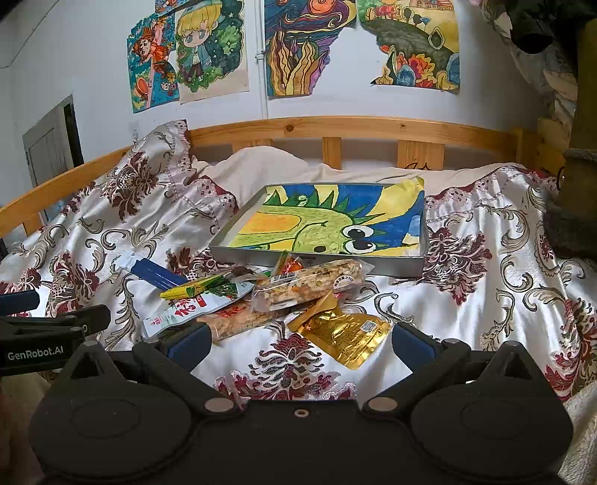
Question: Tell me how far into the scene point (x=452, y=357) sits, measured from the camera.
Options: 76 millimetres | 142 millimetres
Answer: 76 millimetres

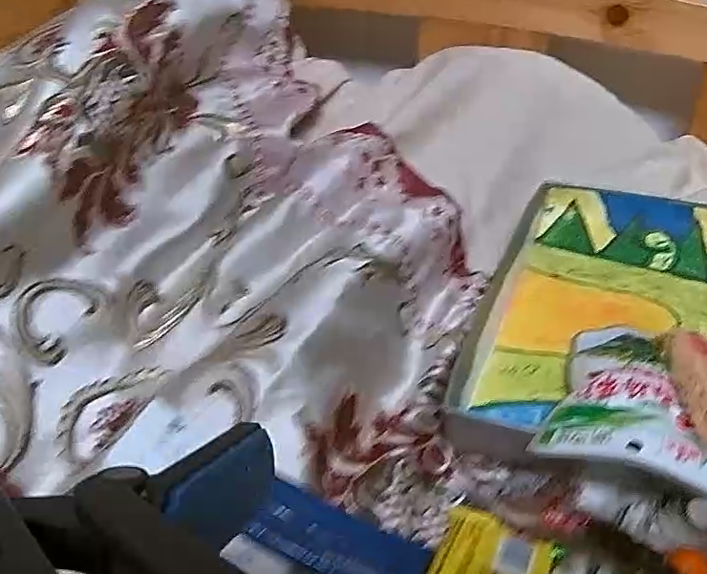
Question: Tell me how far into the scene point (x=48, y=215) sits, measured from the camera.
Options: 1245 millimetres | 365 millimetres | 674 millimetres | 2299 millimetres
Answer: 365 millimetres

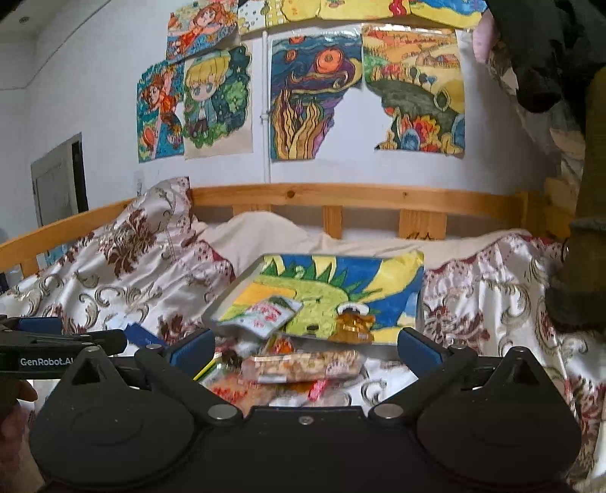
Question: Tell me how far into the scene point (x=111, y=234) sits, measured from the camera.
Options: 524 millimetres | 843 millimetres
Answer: 524 millimetres

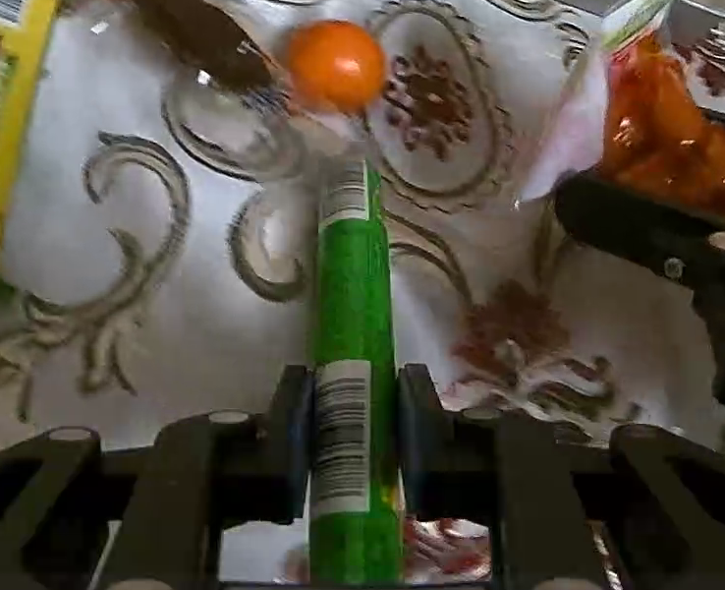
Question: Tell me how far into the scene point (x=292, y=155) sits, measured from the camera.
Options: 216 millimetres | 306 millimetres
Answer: 216 millimetres

